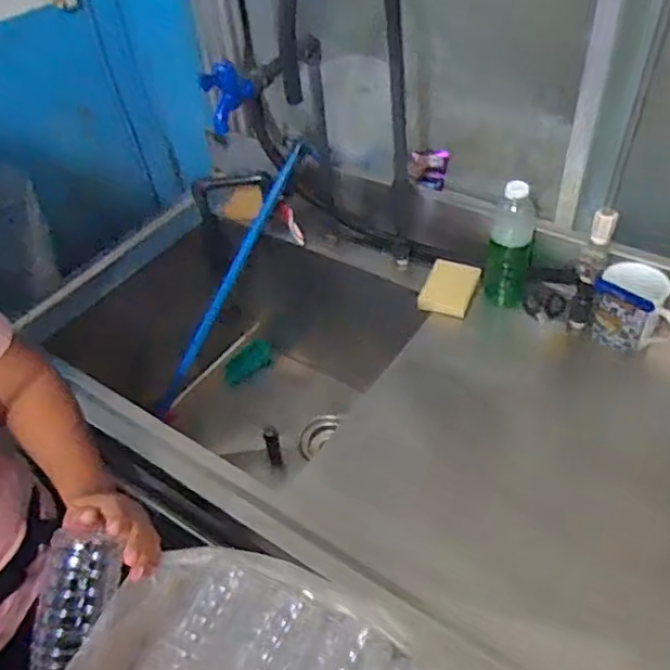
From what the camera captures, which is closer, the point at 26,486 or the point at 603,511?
the point at 26,486

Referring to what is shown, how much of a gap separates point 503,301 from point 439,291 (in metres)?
0.10

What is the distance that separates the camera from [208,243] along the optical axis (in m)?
1.25

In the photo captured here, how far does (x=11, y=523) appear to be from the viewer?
752 mm

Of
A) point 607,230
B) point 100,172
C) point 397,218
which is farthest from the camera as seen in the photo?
point 100,172

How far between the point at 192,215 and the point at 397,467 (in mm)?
629

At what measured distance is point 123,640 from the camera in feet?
1.94

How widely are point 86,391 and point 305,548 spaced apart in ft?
1.18

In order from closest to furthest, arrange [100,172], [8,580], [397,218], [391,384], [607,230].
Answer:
[8,580] → [607,230] → [391,384] → [397,218] → [100,172]

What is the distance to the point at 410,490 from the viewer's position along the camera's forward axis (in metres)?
0.90

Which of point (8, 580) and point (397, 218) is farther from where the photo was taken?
point (397, 218)

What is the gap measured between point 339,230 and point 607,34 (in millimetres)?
517

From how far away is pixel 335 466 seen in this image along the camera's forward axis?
88.8cm

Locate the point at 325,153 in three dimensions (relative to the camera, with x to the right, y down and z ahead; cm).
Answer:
(-1.6, -31.5, 111.2)

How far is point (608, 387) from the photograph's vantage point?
940 mm

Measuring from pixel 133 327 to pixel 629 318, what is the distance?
33.77 inches

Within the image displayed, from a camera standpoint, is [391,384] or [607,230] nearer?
[607,230]

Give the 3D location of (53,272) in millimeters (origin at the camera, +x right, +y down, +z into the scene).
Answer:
(-542, -120, 1233)

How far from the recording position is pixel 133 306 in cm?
120.2

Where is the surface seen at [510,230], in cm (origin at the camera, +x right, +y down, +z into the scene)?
(24.9, -14.9, 91.0)

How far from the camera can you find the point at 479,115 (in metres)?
1.10

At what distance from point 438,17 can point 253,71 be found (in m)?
0.42

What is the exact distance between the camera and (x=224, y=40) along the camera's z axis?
1235mm
